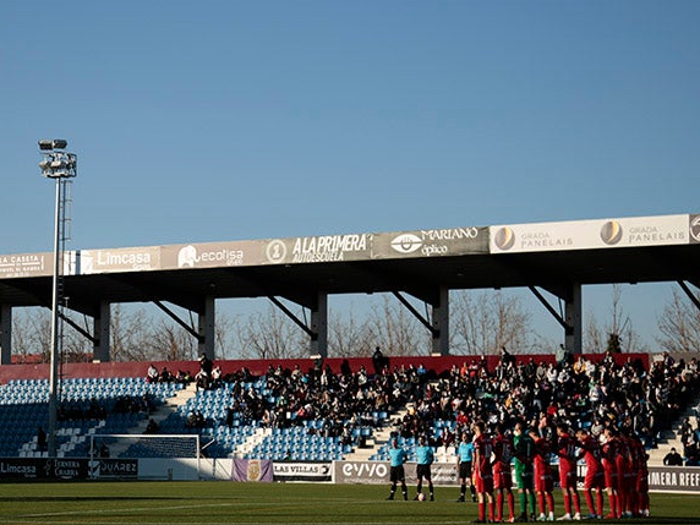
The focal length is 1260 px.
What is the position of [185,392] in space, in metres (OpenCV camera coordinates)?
(-7.54, 5.95, 57.47)

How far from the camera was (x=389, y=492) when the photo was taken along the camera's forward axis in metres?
36.9

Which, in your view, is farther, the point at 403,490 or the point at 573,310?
the point at 573,310

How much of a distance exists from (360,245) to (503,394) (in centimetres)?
848

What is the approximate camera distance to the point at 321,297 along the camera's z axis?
59908 mm

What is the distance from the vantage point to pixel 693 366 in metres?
48.6

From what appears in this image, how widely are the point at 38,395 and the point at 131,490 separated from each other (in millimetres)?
22703

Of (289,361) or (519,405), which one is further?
(289,361)

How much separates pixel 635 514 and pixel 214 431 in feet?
97.1

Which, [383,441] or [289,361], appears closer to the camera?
[383,441]

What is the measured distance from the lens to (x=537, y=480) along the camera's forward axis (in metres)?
23.5

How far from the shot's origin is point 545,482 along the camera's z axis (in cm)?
2357

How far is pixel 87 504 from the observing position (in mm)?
29556

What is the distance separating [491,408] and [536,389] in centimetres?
200

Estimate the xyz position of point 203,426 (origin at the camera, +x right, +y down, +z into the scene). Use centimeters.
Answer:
(-618, 694, 5312)

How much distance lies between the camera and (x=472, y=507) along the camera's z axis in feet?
96.9

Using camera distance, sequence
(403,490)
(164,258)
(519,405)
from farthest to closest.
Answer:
(164,258)
(519,405)
(403,490)

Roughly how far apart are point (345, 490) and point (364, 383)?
518 inches

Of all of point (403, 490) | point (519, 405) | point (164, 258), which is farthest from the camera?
point (164, 258)

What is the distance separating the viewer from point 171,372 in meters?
60.7

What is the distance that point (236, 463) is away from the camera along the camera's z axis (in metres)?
47.3

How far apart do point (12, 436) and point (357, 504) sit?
95.2 feet

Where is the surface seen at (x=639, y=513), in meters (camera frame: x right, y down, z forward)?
(5.75, 5.00, 25.67)
